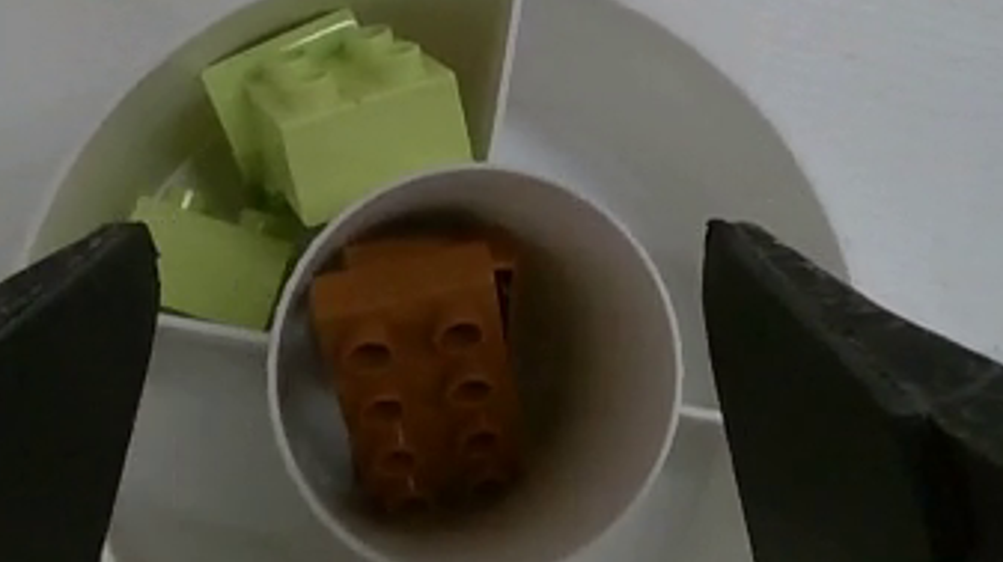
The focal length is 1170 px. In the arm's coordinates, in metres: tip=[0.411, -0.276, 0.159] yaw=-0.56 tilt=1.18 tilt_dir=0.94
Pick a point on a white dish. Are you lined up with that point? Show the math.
White dish: pixel (608, 90)
Going straight down, the gripper lands at: (383, 299)
Offset right in the picture: about 0.046 m
Offset up in the picture: about 0.044 m
Picture right, in the arm's axes = (cos(yaw), sin(yaw)) = (cos(-0.56), sin(-0.56)) = (0.847, -0.531)
Picture up, in the arm's axes = (-sin(yaw), cos(yaw)) = (0.531, 0.847)
Move = offset right * picture right + offset up * picture up = 0.046 * (0.847, -0.531) + 0.044 * (0.531, 0.847) = (0.062, 0.013) m
Target = tip + move = (0.411, -0.276) + (0.062, 0.013) = (0.473, -0.263) m
Length of the move = sqrt(0.062^2 + 0.013^2) = 0.063 m
Lined up (within 0.02 m)? 0.063 >= 0.02, so no
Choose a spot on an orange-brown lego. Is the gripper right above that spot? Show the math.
Orange-brown lego: pixel (430, 358)
Going straight down, the gripper lands at: (383, 299)
Offset right in the picture: about 0.009 m
Offset up in the picture: about -0.009 m
Picture right, in the arm's axes = (cos(yaw), sin(yaw)) = (cos(-0.56), sin(-0.56)) = (0.847, -0.531)
Picture up, in the arm's axes = (-sin(yaw), cos(yaw)) = (0.531, 0.847)
Move = offset right * picture right + offset up * picture up = 0.009 * (0.847, -0.531) + (-0.009) * (0.531, 0.847) = (0.003, -0.012) m
Target = tip + move = (0.411, -0.276) + (0.003, -0.012) = (0.414, -0.288) m
Length of the move = sqrt(0.003^2 + (-0.012)^2) = 0.012 m
Lined up (within 0.02 m)? 0.012 < 0.02, so yes
